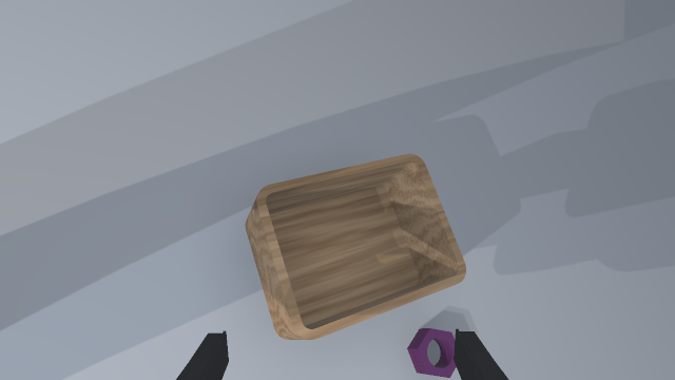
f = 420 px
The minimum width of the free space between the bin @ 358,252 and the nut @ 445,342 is 0.8 inches.
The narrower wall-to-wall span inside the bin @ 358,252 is 2.7 inches.
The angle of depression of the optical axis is 64°.
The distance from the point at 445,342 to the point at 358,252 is 3.0 inches.
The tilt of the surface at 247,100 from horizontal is 0°.
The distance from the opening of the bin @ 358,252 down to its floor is 1.8 inches.
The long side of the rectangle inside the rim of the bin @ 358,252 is 3.6 inches.
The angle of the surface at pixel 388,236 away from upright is 90°.
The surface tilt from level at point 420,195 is 90°.
